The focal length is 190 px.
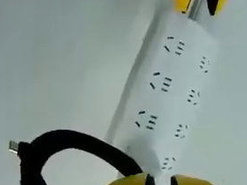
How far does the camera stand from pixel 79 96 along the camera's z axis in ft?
0.68

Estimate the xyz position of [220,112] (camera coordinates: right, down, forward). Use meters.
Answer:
(0.158, 0.034, 0.288)

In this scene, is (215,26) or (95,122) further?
(215,26)

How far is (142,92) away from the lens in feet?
0.72

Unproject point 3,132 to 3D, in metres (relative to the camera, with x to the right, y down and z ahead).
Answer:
(-0.136, 0.043, 0.180)

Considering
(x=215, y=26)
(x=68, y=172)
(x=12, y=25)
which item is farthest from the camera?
(x=215, y=26)

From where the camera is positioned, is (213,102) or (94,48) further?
(213,102)

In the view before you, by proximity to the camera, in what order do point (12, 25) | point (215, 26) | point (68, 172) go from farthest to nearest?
point (215, 26), point (68, 172), point (12, 25)

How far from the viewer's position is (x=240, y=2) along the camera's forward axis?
27.5 centimetres

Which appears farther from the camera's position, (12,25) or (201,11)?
(201,11)

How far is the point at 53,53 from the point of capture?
191mm

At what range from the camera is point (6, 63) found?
0.17 meters

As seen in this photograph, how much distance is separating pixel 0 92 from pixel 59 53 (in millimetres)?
78

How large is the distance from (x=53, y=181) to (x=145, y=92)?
0.513ft

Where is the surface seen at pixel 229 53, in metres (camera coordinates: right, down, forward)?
(0.172, -0.067, 0.279)

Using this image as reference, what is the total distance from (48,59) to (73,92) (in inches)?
1.74

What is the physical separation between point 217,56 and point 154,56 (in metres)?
0.12

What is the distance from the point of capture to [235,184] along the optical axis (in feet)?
1.13

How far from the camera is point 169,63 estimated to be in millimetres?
226

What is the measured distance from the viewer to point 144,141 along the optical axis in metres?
0.22

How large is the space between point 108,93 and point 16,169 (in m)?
0.14

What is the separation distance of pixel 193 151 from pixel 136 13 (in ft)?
0.72

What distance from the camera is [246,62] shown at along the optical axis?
29.8 cm
